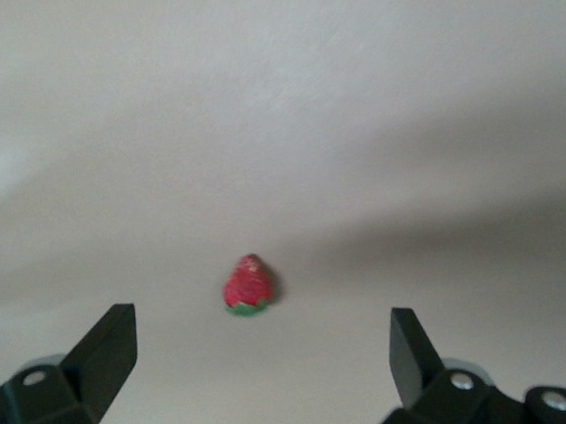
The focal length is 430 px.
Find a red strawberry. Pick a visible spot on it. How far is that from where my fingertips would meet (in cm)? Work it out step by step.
Where the fingertips would meet: at (266, 315), depth ≈ 16.4 cm
Red strawberry: at (249, 292), depth ≈ 28.4 cm
Ahead = object depth − fingertip depth = 28.4 − 16.4 = 12.0 cm
Right of the fingertips ≈ -1.9 cm
Down from the fingertips ≈ 2.9 cm
Total distance = √(ahead² + right² + down²) = √(12.0² + (-1.9)² + 2.9²) = 12.5 cm
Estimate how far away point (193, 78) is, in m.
0.283
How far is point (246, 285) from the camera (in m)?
0.285
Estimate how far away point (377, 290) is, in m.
0.274
